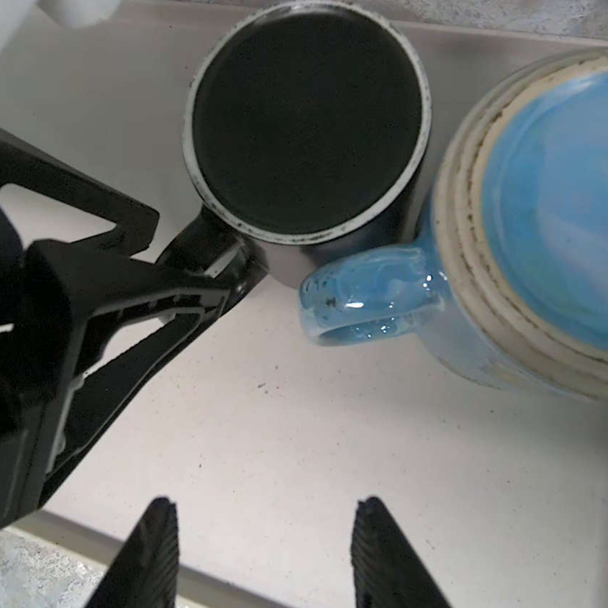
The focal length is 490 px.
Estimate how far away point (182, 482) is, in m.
0.231
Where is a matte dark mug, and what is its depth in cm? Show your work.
Pixel: (309, 102)
Edge pixels: (185, 122), (420, 165)
Apparent size = sqrt((420 - 185)**2 + (165 - 122)**2) = 239 px
Real size ~ 7.8 cm
Distance from the camera = focal length * real size / apparent size = 490 * 7.8 / 239 = 16.0 cm
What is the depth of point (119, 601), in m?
0.068
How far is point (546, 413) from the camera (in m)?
0.210
